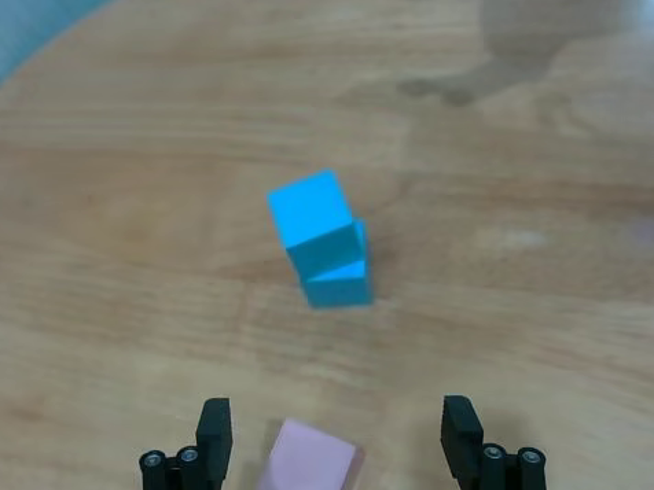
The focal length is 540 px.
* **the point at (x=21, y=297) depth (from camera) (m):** 0.304
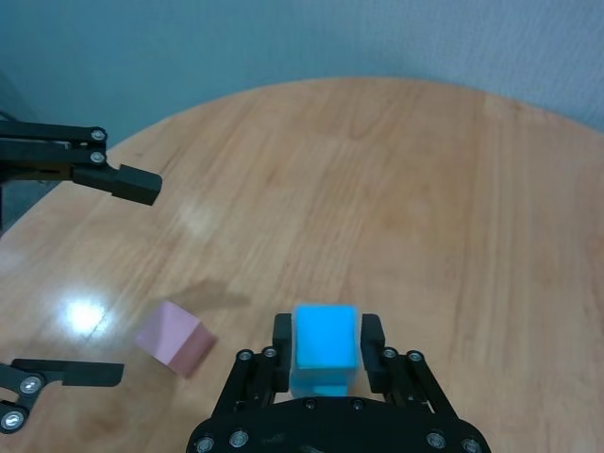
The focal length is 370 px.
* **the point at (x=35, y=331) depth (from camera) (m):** 0.258
